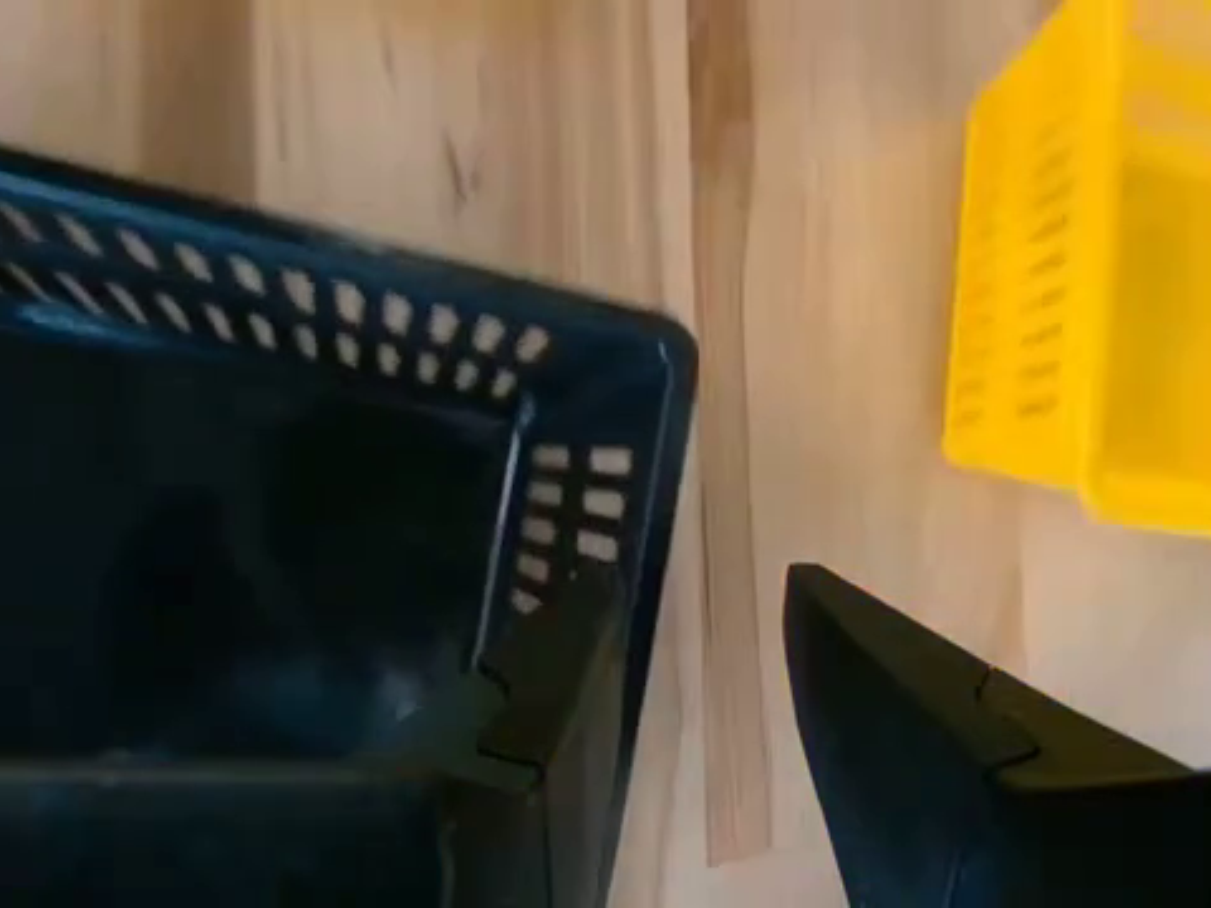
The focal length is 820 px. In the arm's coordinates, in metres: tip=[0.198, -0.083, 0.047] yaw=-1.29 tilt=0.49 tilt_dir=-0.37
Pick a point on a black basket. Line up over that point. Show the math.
Black basket: at (248, 452)
Going straight down, the gripper lands at: (598, 564)
Gap right in the picture ≈ -0.067 m
Gap up in the picture ≈ 0.023 m
Picture right, in the arm's axes = (cos(yaw), sin(yaw)) = (cos(-1.29), sin(-1.29)) = (0.277, -0.961)
Picture up, in the arm's axes = (-sin(yaw), cos(yaw)) = (0.961, 0.277)
Move = gap right × picture right + gap up × picture up = -0.067 × (0.277, -0.961) + 0.023 × (0.961, 0.277) = (0.004, 0.071) m
New position = tip + move = (0.198, -0.083) + (0.004, 0.071) = (0.202, -0.012) m
Length of the move = √(0.004² + 0.071²) = 0.071 m
Lined up before moving (within 0.02 m)? 0.071 ≥ 0.02, so no
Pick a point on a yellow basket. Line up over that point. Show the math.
Yellow basket: at (1197, 374)
Going straight down, the gripper lands at: (598, 564)
Gap right in the picture ≈ 0.170 m
Gap up in the picture ≈ 0.048 m
Picture right, in the arm's axes = (cos(yaw), sin(yaw)) = (cos(-1.29), sin(-1.29)) = (0.277, -0.961)
Picture up, in the arm's axes = (-sin(yaw), cos(yaw)) = (0.961, 0.277)
Move = gap right × picture right + gap up × picture up = 0.170 × (0.277, -0.961) + 0.048 × (0.961, 0.277) = (0.093, -0.150) m
New position = tip + move = (0.198, -0.083) + (0.093, -0.150) = (0.291, -0.233) m
Length of the move = √(0.093² + (-0.150)²) = 0.176 m
Lined up before moving (within 0.02 m)? 0.176 ≥ 0.02, so no
